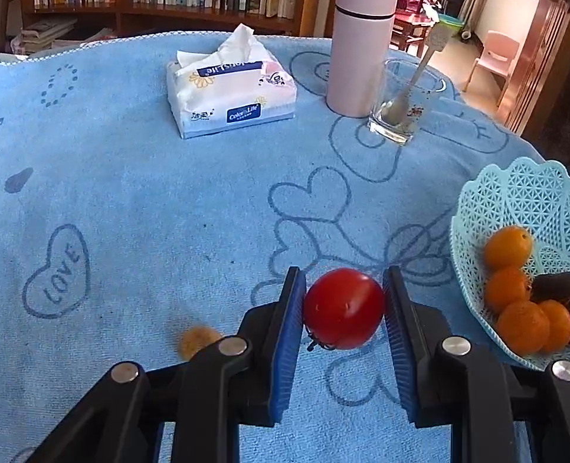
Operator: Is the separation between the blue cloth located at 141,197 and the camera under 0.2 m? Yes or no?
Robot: No.
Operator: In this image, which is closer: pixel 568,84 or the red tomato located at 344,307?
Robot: The red tomato located at 344,307.
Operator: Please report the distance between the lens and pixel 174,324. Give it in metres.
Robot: 0.226 m.
